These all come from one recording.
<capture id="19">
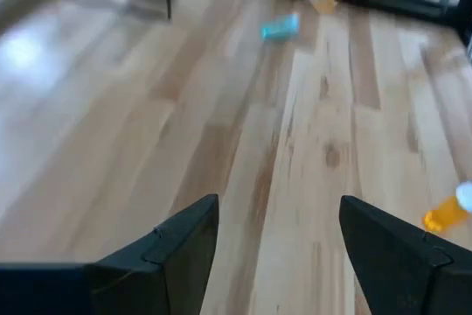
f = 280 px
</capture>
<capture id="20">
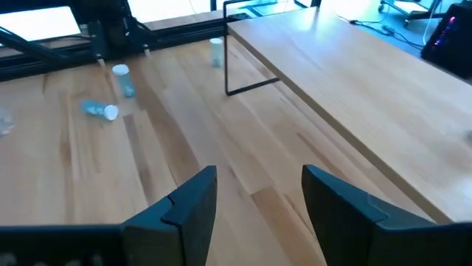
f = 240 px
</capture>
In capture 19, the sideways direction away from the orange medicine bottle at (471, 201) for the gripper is left.
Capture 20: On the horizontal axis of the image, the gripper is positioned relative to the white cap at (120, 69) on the right.
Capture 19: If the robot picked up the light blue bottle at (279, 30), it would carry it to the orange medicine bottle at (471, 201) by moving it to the right in the frame.
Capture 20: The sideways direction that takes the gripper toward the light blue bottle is left.
